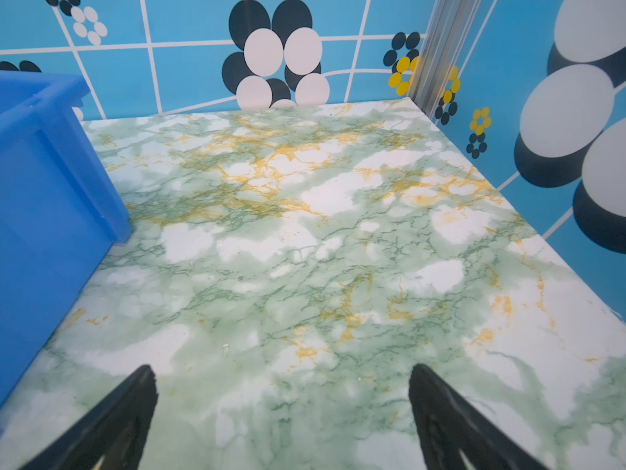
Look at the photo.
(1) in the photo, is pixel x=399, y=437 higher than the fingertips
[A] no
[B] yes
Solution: A
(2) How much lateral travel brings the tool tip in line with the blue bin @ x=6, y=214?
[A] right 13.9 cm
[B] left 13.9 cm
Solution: B
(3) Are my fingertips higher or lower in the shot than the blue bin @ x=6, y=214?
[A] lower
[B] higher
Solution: A
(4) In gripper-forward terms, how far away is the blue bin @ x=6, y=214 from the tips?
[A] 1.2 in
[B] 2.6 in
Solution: B
